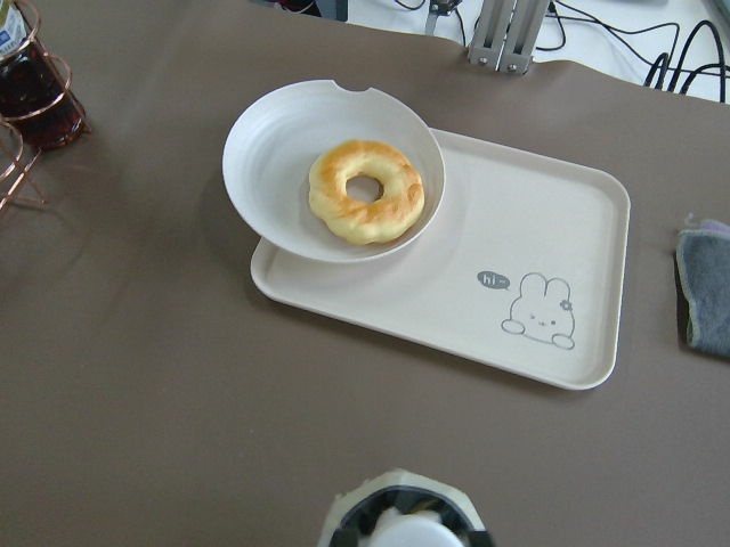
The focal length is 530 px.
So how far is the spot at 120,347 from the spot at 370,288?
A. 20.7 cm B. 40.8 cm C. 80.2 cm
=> A
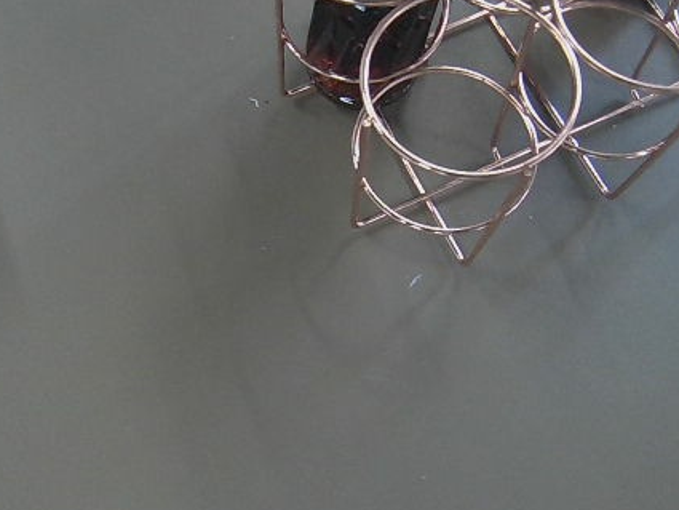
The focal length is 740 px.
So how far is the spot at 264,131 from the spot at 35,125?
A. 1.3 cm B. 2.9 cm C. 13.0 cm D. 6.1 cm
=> C
